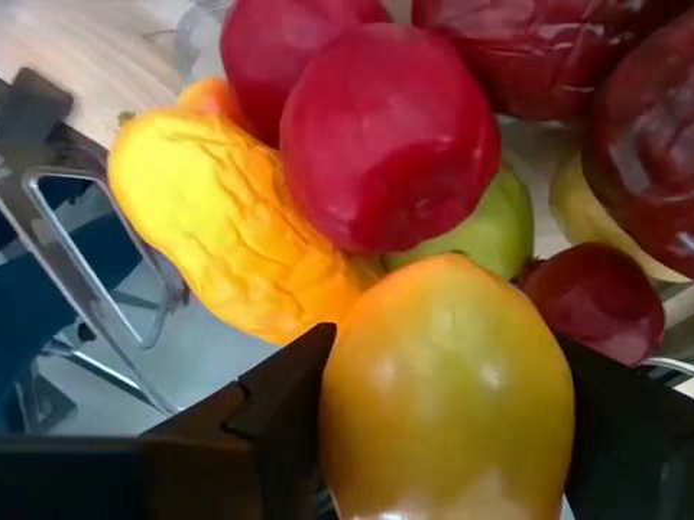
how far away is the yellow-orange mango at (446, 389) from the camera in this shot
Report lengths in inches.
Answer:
2.7in.
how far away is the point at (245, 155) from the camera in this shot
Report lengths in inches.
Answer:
6.1in.
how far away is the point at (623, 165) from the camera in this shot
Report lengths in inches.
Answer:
4.3in.
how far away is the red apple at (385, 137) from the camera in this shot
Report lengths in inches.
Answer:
4.5in.
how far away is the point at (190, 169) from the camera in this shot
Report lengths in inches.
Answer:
5.9in.
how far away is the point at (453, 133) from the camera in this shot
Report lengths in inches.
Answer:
4.5in.
